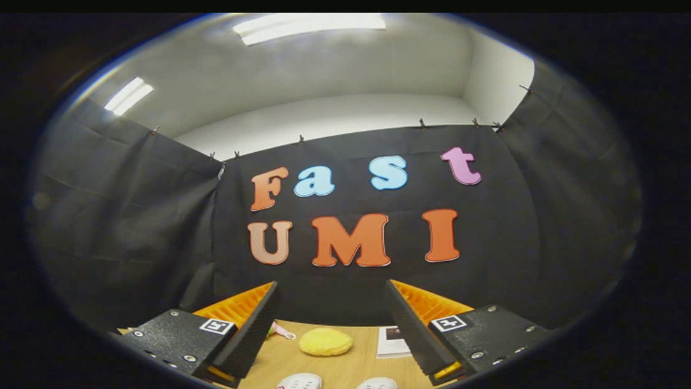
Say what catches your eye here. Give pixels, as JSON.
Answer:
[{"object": "worktop", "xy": [333, 368]}]

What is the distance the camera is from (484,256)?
2.312 ft

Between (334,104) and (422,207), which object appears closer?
(422,207)

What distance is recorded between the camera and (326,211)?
0.915m

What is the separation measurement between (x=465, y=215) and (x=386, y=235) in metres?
0.374

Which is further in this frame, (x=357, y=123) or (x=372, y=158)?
(x=357, y=123)

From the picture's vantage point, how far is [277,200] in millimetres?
987

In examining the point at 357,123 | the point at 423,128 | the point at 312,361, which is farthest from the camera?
the point at 357,123

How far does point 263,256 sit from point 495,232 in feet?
3.617

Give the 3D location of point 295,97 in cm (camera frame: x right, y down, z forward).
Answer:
(-53.5, -125.7, 200.6)

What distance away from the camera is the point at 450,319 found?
0.225 ft

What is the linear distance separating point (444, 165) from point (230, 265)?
1252 mm

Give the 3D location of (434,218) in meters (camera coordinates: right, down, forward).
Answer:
(0.379, 0.111, 0.812)

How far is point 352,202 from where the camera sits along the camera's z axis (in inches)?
35.71

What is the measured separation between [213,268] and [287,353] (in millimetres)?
776

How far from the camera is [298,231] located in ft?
2.974

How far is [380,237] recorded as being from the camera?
82.8cm

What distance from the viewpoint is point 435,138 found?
947mm
